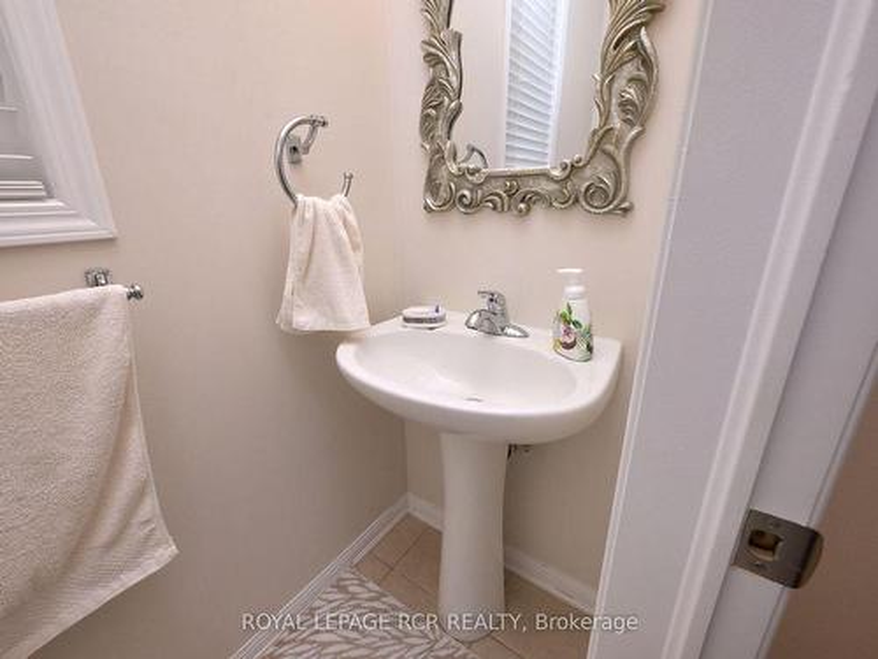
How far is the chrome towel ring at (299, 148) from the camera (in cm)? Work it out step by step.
Opposite edges: (295, 117), (295, 206)
Real size ≈ 19.1 cm
Size in pixels = 206 - 117 = 89 px
Focal length ≈ 390 px
Distance = focal length * real size / size in pixels = 390 * 19.1 / 89 = 83.7 cm
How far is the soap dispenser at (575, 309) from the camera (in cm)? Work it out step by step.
Opposite edges: (573, 268), (573, 361)
Real size ≈ 20.0 cm
Size in pixels = 361 - 268 = 93 px
Distance = focal length * real size / size in pixels = 390 * 20.0 / 93 = 83.9 cm
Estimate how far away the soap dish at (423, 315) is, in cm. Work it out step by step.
Opposite edges: (401, 317), (446, 316)
Real size ≈ 12.4 cm
Size in pixels = sqrt((446 - 401)^2 + (317 - 316)^2) = 45 px
Distance = focal length * real size / size in pixels = 390 * 12.4 / 45 = 107.5 cm
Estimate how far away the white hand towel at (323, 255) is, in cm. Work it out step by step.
Opposite edges: (321, 197), (321, 331)
Real size ≈ 30.3 cm
Size in pixels = 331 - 197 = 134 px
Distance = focal length * real size / size in pixels = 390 * 30.3 / 134 = 88.2 cm
